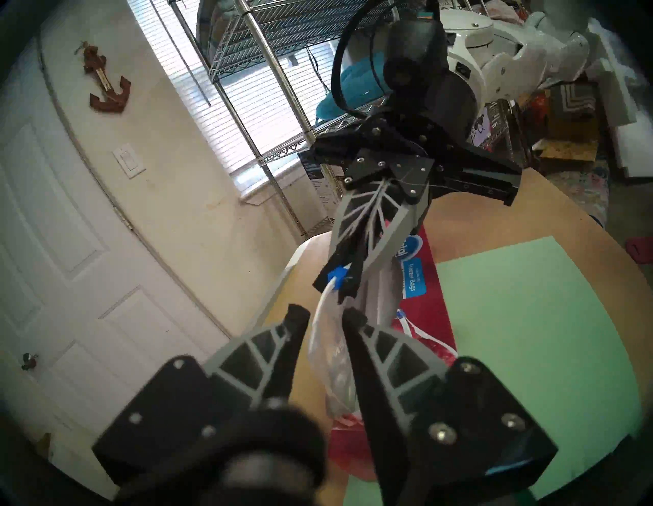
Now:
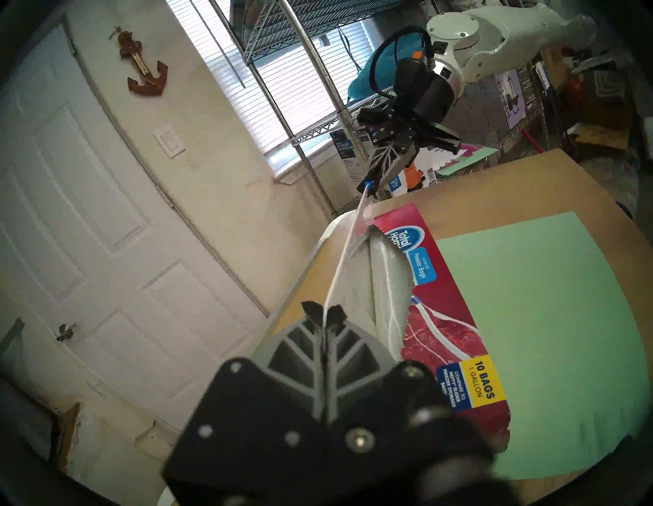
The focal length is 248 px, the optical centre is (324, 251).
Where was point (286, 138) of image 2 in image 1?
[253, 158]
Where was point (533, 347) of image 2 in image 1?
[522, 396]
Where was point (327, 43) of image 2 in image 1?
[295, 63]
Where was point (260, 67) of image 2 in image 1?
[227, 86]
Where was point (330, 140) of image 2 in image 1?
[298, 160]
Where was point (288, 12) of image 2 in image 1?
[254, 29]
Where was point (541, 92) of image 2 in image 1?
[506, 111]
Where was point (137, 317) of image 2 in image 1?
[95, 348]
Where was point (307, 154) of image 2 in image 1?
[275, 174]
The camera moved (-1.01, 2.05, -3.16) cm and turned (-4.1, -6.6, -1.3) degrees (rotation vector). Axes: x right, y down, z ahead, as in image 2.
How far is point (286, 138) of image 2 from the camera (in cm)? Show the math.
Match in image 1: (253, 158)
Lens distortion: small
With the camera's turn undone = (253, 158) rotated by (4.1, 6.6, 1.3) degrees = (284, 139)
Parallax in x = 284 - 286 = -2 px, too small to triangulate
Estimated depth ≈ 112.3 cm
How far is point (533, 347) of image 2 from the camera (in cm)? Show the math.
Match in image 1: (522, 396)
Lens distortion: too large to triangulate
Estimated depth ≈ 16.9 cm
